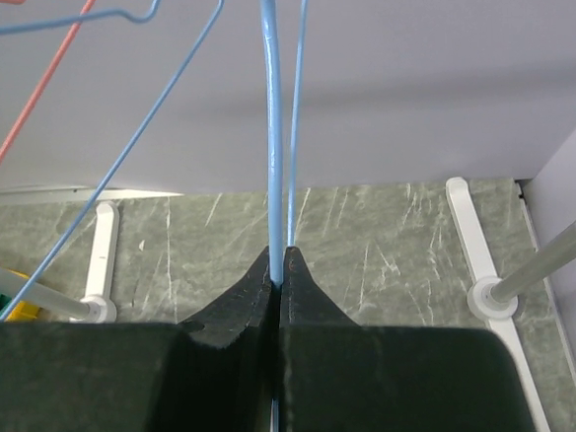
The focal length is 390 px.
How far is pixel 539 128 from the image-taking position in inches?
19.77

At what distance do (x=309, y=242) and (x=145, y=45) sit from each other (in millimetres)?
347

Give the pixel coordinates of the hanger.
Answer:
(274, 119)

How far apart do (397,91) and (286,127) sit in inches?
6.02

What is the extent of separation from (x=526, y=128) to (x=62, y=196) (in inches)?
29.64

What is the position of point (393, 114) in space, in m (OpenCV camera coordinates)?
(0.135, -0.130, 0.492)

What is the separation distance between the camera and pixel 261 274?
0.109 m

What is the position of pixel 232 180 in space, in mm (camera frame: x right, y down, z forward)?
(-92, -60, 643)

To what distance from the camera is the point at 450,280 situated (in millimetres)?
551

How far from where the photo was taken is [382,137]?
1.754 ft

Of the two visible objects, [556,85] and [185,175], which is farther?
[185,175]

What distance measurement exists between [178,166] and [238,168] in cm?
9.6

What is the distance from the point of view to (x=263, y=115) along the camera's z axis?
509 millimetres

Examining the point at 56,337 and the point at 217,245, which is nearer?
the point at 56,337

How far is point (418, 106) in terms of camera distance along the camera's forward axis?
47.6 centimetres

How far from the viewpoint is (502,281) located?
45.9 cm

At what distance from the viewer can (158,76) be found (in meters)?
0.453

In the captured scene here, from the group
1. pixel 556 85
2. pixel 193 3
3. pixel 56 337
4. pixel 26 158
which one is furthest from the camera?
pixel 26 158
